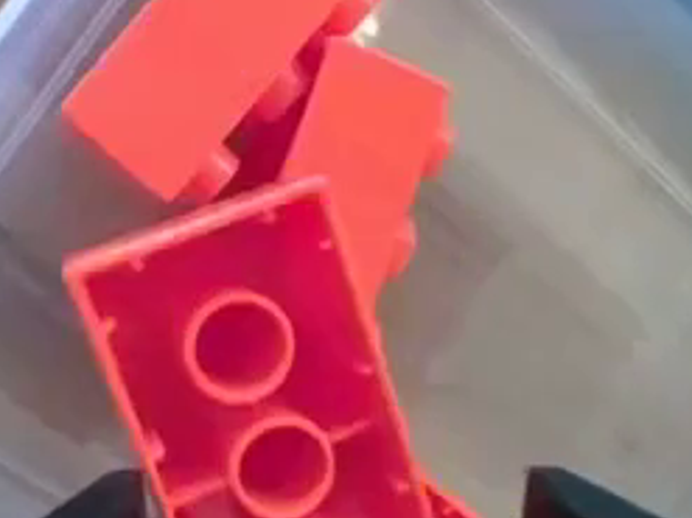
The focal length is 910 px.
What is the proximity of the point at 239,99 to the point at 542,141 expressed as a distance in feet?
0.258

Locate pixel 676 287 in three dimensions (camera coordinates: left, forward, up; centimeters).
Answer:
(-6.9, 20.0, -0.7)

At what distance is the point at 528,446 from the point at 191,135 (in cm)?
10.5

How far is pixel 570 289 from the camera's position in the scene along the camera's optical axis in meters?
0.191

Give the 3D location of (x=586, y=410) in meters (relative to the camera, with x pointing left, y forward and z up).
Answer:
(-0.050, 0.195, -0.032)

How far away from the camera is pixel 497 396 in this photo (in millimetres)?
187

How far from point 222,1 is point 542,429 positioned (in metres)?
0.113

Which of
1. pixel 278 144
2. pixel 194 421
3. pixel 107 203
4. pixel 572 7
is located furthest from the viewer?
pixel 572 7

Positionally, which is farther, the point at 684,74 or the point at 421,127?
the point at 684,74

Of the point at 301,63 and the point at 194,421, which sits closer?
the point at 194,421

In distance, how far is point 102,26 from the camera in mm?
154

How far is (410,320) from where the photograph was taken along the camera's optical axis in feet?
0.588

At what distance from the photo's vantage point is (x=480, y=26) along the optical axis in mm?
178

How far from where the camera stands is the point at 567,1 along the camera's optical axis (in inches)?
7.23

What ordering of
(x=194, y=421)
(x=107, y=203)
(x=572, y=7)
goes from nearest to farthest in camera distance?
(x=194, y=421)
(x=107, y=203)
(x=572, y=7)

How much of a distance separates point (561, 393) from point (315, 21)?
0.101m

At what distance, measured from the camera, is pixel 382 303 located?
17.7 cm

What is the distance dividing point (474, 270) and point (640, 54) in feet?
0.177

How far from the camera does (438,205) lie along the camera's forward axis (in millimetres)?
179

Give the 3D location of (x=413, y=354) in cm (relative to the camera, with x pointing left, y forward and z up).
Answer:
(-1.3, 18.0, -1.9)

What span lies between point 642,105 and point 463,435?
75mm

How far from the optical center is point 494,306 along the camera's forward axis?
0.185 meters
